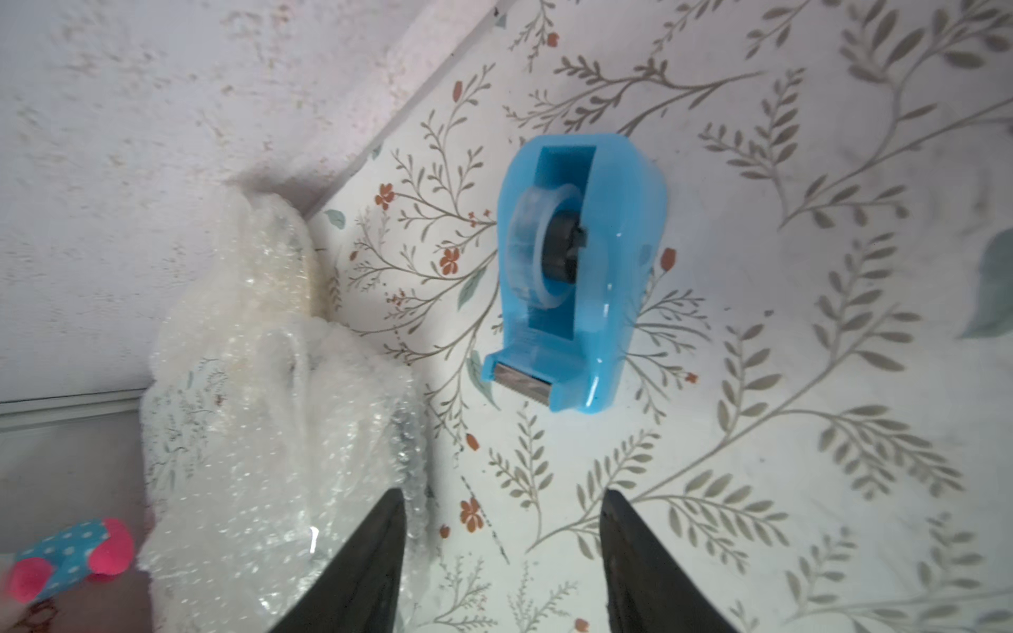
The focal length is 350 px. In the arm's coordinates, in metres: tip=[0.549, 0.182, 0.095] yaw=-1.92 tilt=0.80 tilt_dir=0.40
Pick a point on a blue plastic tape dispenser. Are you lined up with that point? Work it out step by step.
Blue plastic tape dispenser: at (582, 196)
Where the gripper would land if it went straight down: (601, 447)
Gap right in the image ≈ 0.008 m (as if seen from straight overhead; perspective puts the point's pixel left of the landing spot)
Gap up in the image ≈ 0.093 m
Image right, in the arm's axes = (cos(yaw), sin(yaw)) = (cos(-1.92), sin(-1.92)) = (-0.342, -0.940)
Image up, in the arm's axes = (-sin(yaw), cos(yaw)) = (0.940, -0.342)
Move = gap right × image right + gap up × image up = 0.008 × (-0.342, -0.940) + 0.093 × (0.940, -0.342) = (0.085, -0.039) m
New position = tip + move = (0.549, 0.182) + (0.085, -0.039) = (0.634, 0.143) m
Length of the move = √(0.085² + (-0.039)²) = 0.094 m
Lined up (within 0.02 m)? 0.094 ≥ 0.02, so no
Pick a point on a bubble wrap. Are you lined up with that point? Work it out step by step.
Bubble wrap: at (314, 431)
Where the gripper would land if it went straight down: (601, 447)
Gap right in the image ≈ -0.127 m
Gap up in the image ≈ 0.000 m
Image right, in the arm's axes = (cos(yaw), sin(yaw)) = (cos(-1.92), sin(-1.92)) = (-0.342, -0.940)
Image up, in the arm's axes = (-sin(yaw), cos(yaw)) = (0.940, -0.342)
Move = gap right × image right + gap up × image up = -0.127 × (-0.342, -0.940) + 0.000 × (0.940, -0.342) = (0.043, 0.119) m
New position = tip + move = (0.549, 0.182) + (0.043, 0.119) = (0.592, 0.301) m
Length of the move = √(0.043² + 0.119²) = 0.127 m
Lined up (within 0.02 m)? 0.127 ≥ 0.02, so no
